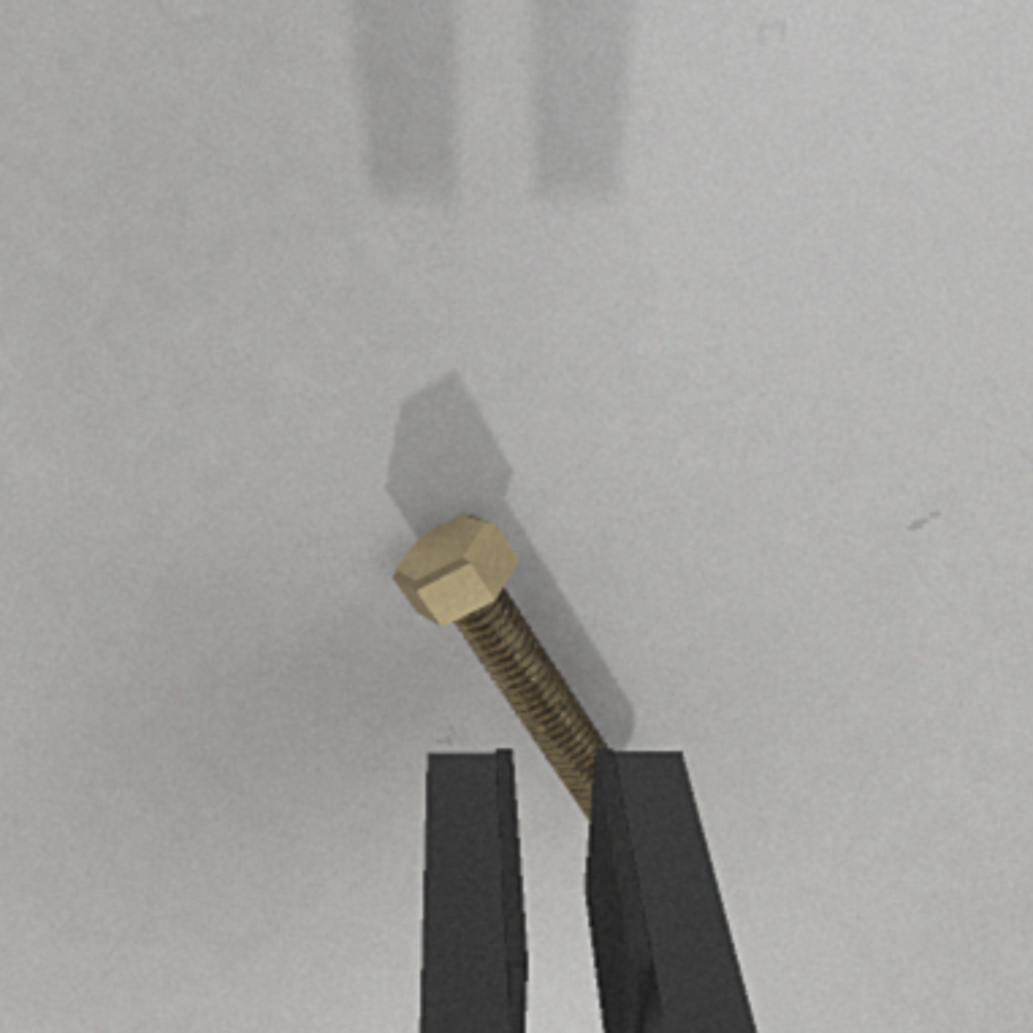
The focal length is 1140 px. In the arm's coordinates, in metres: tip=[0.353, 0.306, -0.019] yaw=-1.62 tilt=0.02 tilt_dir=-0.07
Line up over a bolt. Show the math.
Bolt: at (475, 597)
Spot straight below the gripper: (530, 648)
Error right in the picture ≈ -0.007 m
Error up in the picture ≈ 0.010 m
Picture right, in the arm's axes = (cos(yaw), sin(yaw)) = (cos(-1.62), sin(-1.62)) = (-0.049, -0.999)
Picture up, in the arm's axes = (-sin(yaw), cos(yaw)) = (0.999, -0.049)
Move = error right * picture right + error up * picture up = -0.007 * (-0.049, -0.999) + 0.010 * (0.999, -0.049) = (0.010, 0.007) m
Goal = tip + move = (0.353, 0.306) + (0.010, 0.007) = (0.363, 0.313) m
Length of the move = sqrt(0.010^2 + 0.007^2) = 0.012 m
Lined up before moving (within 0.02 m)? 0.012 < 0.02, so yes
